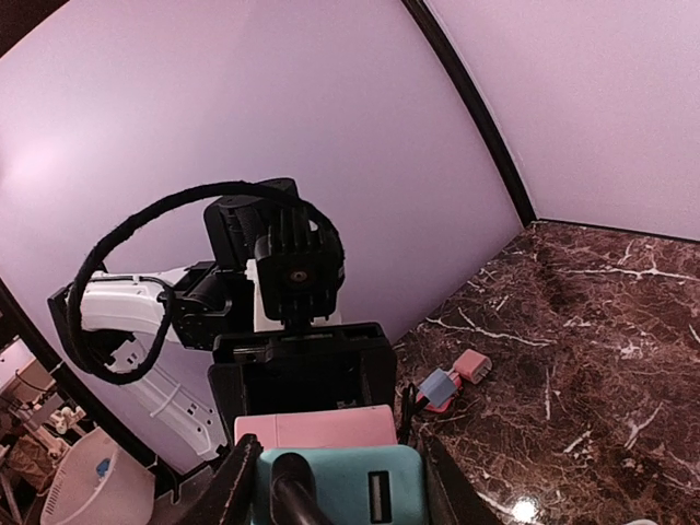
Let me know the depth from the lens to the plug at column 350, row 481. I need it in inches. around 3.0in
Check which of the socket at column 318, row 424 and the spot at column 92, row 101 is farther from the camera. the spot at column 92, row 101
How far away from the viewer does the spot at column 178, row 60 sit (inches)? around 22.0in
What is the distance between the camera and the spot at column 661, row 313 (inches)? around 14.9in
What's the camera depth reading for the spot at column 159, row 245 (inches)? around 24.0in
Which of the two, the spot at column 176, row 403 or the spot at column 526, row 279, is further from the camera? the spot at column 526, row 279
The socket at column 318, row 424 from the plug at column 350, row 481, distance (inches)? around 2.7in
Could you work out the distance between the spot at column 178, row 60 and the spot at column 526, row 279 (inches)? around 29.5in
